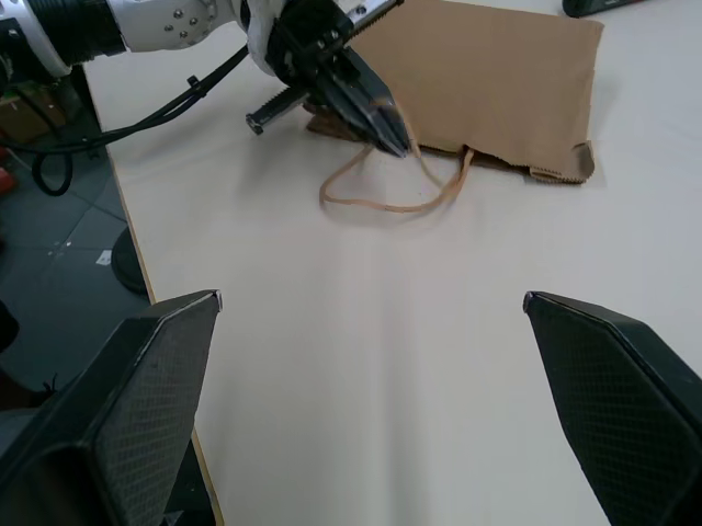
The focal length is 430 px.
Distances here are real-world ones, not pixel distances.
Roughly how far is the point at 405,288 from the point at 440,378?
55 millimetres

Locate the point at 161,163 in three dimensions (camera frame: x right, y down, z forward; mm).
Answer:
(-142, -77, 333)

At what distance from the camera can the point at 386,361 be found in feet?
0.72

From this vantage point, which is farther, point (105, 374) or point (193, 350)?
point (193, 350)

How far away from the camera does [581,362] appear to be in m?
0.08

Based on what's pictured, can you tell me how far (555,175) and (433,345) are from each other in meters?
0.14

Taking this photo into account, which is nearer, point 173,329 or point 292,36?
point 173,329

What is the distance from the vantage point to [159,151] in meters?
0.34

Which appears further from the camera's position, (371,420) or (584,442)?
(371,420)

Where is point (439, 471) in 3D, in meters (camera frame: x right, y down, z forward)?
(0.041, 0.091, 0.186)

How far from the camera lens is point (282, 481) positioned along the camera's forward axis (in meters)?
0.19

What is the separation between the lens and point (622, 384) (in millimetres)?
67

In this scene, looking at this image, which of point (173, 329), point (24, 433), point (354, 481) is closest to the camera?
point (24, 433)

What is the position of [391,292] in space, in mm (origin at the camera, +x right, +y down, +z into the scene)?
(26, 17, 245)

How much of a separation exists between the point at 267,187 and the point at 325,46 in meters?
0.10

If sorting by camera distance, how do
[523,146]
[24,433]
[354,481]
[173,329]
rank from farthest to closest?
[523,146] > [354,481] > [173,329] > [24,433]

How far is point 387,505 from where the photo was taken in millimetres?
181

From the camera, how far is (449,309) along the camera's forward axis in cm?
23.3

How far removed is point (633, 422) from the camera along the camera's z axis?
0.07 m

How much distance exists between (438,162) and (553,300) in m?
0.22

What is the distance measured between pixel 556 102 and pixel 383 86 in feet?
0.43

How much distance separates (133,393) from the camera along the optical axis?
0.06 meters
